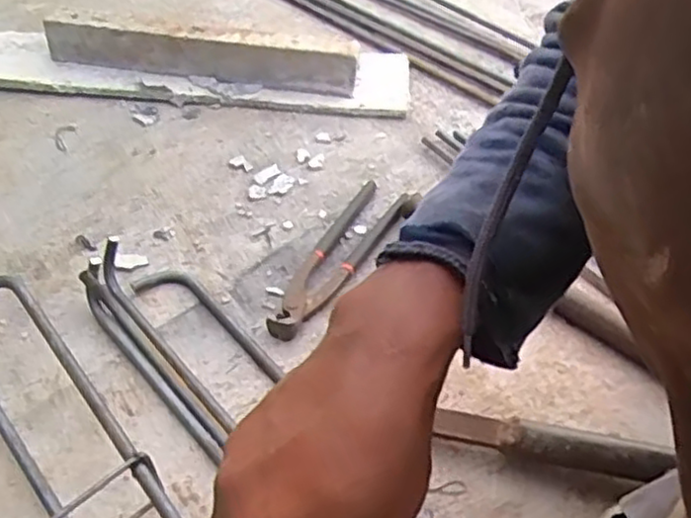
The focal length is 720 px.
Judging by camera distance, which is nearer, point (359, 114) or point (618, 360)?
point (618, 360)

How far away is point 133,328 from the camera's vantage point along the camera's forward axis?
1.992 feet

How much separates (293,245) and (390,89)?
300 mm

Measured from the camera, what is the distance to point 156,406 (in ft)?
1.844

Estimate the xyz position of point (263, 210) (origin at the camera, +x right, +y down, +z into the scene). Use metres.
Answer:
(-0.084, -0.050, 0.741)

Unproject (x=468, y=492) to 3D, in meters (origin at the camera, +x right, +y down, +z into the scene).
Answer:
(0.088, 0.168, 0.525)

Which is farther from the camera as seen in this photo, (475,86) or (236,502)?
(475,86)

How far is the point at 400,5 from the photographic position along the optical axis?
1143 mm

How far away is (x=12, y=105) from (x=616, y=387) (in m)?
0.738

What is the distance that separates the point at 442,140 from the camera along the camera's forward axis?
834mm

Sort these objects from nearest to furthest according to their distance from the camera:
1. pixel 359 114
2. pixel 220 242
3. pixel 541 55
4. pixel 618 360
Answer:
1. pixel 541 55
2. pixel 618 360
3. pixel 220 242
4. pixel 359 114

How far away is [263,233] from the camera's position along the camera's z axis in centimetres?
71.4

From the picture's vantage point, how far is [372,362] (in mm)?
311

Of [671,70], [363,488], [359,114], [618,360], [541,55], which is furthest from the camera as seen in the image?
[359,114]

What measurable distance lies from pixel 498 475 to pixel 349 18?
761 mm

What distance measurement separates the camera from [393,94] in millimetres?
903

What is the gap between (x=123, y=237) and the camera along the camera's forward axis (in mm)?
699

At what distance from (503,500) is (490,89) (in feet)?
1.907

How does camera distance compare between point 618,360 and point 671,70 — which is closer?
point 671,70

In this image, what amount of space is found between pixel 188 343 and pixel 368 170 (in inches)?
11.83

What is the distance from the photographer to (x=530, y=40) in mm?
1055

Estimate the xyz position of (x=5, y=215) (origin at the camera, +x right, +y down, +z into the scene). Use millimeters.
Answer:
(-340, -43, 719)

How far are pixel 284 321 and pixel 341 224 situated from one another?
5.66 inches
